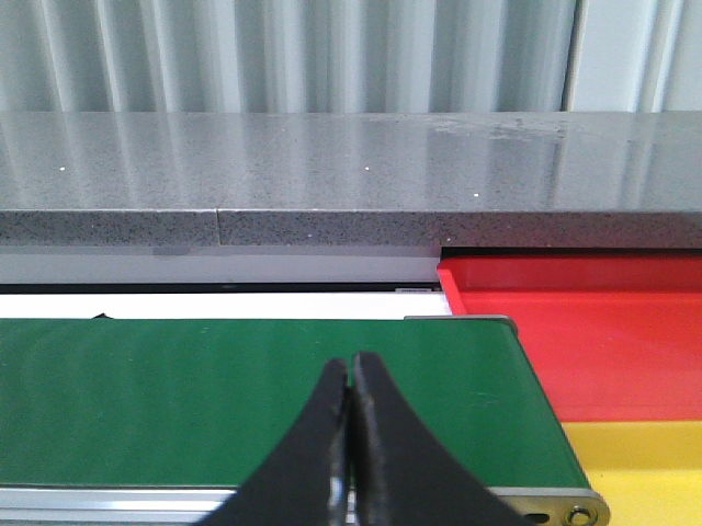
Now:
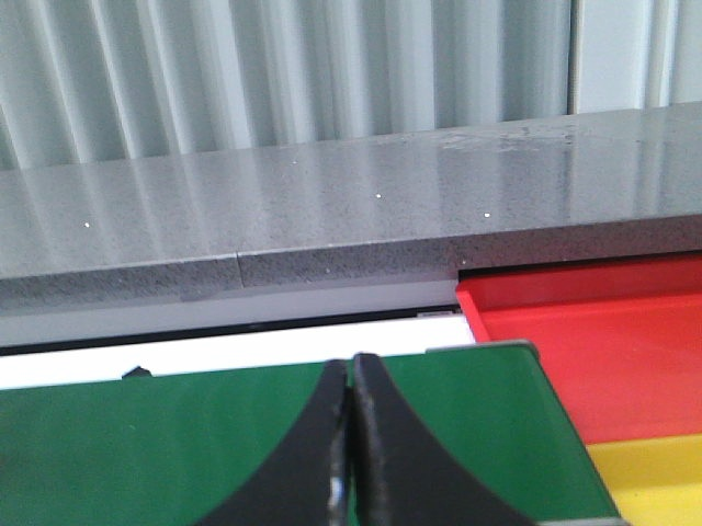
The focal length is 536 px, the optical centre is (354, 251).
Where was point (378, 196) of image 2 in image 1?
[367, 169]
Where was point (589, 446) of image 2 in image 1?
[564, 424]
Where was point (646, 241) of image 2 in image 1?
[631, 234]
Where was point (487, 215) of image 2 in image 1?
[476, 195]
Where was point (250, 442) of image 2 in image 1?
[216, 391]
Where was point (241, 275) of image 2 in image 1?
[220, 231]
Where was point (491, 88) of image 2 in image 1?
[489, 77]
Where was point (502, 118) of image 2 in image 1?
[497, 109]
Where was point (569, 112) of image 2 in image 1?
[563, 109]
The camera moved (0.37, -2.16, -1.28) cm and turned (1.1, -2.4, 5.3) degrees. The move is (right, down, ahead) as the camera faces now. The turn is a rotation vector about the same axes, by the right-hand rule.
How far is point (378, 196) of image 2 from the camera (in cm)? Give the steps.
Match in image 1: (367, 169)
Lens distortion: small
Corrected for the turn = (367, 169) rotated by (-1.1, 2.4, -5.3) degrees = (382, 177)
Shift in y = 177 − 196 = -19 px
Pixels from centre = 177 − 251 = -74 px
Depth = (focal length × move down − pixels from centre × move ahead) ÷ shift = (536 × (-2.16) − (-74) × (-1.28)) ÷ (-19) = (-1157.76 − 94.72) ÷ (-19) = -1252.48 ÷ (-19) = 65.9 cm
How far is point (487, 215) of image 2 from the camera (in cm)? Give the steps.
Match in image 1: (476, 195)
Lens distortion: small
Corrected for the turn = (476, 195) rotated by (-1.1, 2.4, -5.3) degrees = (494, 193)
Shift in y = 193 − 215 = -22 px
Pixels from centre = 193 − 251 = -58 px
Depth = (focal length × move down − pixels from centre × move ahead) ÷ shift = (536 × (-2.16) − (-58) × (-1.28)) ÷ (-22) = (-1157.76 − 74.24) ÷ (-22) = -1232 ÷ (-22) = 56.0 cm
